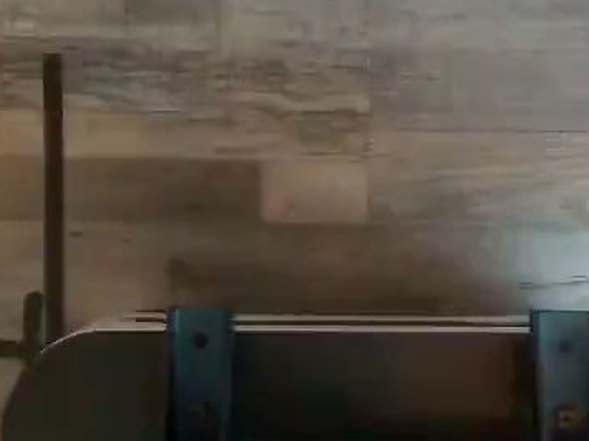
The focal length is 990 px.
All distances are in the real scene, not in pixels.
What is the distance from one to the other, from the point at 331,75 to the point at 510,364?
41.6 centimetres

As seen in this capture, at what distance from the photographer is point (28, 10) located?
3.276ft

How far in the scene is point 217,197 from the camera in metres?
1.00

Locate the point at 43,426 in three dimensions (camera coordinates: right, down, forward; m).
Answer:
(-0.167, 0.137, 0.676)

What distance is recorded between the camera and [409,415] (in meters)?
0.67

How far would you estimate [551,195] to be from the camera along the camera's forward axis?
3.234ft

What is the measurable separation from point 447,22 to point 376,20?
0.07 m

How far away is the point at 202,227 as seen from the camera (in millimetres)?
998

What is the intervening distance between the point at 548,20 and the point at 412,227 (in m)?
0.24

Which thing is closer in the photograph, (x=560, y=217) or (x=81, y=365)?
(x=81, y=365)

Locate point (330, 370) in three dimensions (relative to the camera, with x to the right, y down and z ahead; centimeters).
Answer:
(2.4, 10.1, 67.1)

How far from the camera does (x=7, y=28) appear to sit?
1.00 meters

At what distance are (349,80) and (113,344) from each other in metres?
0.43

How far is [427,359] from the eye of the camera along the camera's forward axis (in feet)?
2.19

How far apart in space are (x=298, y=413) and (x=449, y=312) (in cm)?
35.5

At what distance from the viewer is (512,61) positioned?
0.98 meters

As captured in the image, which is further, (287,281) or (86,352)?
(287,281)

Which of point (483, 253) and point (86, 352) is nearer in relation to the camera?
point (86, 352)

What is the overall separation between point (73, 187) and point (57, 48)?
14.0 centimetres

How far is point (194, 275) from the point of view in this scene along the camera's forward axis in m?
1.00

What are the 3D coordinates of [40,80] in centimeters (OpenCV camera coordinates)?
(-25.4, -14.1, 100.0)
